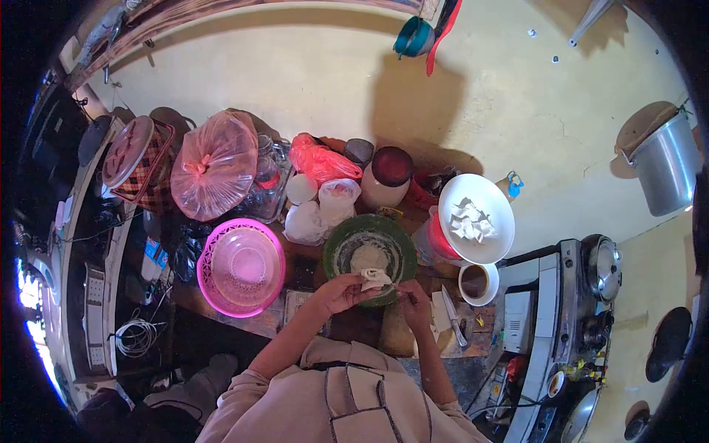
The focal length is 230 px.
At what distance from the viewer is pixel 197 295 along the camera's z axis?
539mm

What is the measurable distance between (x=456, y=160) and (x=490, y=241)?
297mm

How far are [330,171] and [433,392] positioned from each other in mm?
569

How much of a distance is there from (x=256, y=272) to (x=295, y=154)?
13.87 inches

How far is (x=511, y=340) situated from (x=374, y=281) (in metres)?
1.565

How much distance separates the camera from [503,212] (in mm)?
439

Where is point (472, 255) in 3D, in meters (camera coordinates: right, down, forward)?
(0.218, 0.065, 0.416)

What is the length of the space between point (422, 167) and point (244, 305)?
25.12 inches

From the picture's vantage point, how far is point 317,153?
1.830 feet

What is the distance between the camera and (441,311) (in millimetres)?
614

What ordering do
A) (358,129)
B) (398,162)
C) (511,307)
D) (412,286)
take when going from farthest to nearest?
(511,307) → (358,129) → (398,162) → (412,286)

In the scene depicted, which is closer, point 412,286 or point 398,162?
point 412,286

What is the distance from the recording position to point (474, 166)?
2.095 ft

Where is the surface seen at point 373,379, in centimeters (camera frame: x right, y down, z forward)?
(1.3, 21.0, 25.2)

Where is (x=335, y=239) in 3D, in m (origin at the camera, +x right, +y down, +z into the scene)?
(-0.077, 0.046, 0.613)

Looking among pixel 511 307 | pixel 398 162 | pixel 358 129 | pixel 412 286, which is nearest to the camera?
pixel 412 286

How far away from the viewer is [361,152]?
0.607 meters

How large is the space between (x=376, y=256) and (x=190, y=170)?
56.3 centimetres

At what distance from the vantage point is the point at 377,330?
1.891 feet

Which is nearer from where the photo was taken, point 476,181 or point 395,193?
point 476,181

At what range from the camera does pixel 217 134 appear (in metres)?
0.490

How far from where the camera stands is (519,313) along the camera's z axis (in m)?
1.263

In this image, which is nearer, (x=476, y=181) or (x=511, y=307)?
(x=476, y=181)
